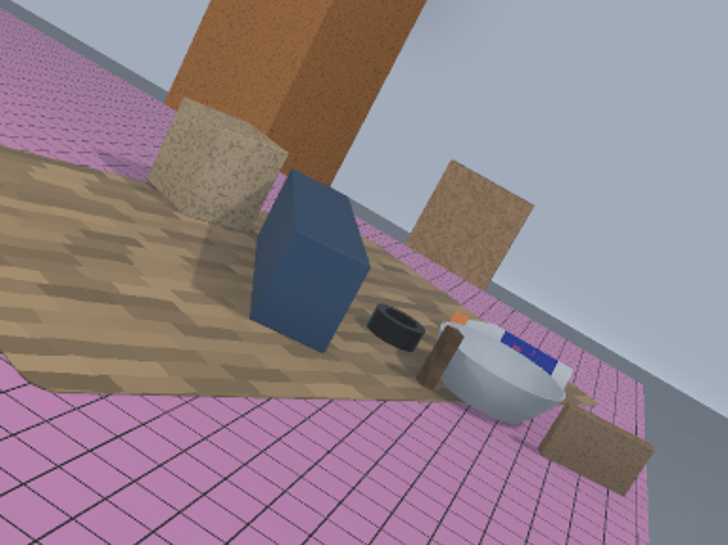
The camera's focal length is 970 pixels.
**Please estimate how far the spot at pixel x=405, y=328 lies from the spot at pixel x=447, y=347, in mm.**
73 mm

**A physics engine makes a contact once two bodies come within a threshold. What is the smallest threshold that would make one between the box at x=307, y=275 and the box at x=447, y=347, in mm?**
83 mm

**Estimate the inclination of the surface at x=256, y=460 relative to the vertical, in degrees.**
90 degrees

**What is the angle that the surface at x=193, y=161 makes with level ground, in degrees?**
90 degrees

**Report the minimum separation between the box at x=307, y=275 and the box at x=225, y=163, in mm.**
8 mm

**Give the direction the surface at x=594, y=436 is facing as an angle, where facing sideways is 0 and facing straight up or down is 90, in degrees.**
0 degrees

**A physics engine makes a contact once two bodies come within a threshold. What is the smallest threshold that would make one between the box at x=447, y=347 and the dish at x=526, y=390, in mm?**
5 mm

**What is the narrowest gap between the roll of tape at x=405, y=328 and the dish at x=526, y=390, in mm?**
16 mm

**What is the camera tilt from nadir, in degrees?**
78 degrees

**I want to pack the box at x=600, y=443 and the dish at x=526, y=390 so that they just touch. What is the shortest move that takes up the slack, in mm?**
12 mm

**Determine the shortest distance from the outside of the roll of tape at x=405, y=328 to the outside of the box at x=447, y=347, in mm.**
57 mm

